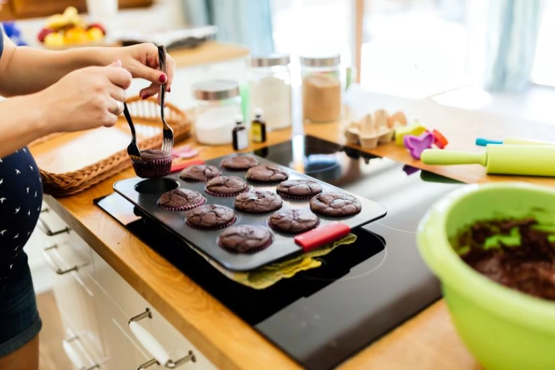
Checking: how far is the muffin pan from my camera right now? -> 108 centimeters
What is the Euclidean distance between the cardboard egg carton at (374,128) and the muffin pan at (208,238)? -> 54 centimeters
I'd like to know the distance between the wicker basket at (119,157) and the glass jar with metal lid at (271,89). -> 37 centimeters
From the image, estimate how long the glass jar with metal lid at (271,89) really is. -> 15 centimeters
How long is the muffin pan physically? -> 40 centimeters
